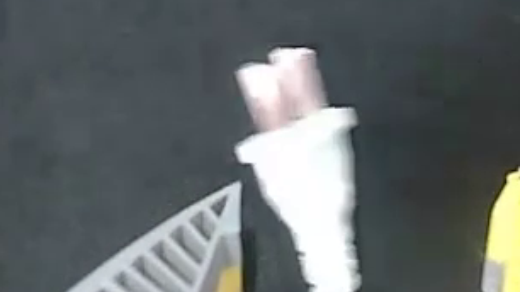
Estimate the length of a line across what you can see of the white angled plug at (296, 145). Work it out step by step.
Real size ≈ 4.7 cm
Opposite edges: (294, 49), (299, 261)
Size in the image = √((299 - 294)² + (261 - 49)²) = 212 px
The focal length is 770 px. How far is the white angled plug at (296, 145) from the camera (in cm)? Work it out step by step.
Depth = focal length × real size / size in the image = 770 × 4.7 / 212 = 17.1 cm
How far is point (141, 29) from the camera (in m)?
0.17
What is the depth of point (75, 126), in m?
0.17
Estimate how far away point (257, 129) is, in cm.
17.1
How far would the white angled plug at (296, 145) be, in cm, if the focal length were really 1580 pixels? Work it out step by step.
Depth = focal length × real size / size in the image = 1580 × 4.7 / 212 = 35.0 cm
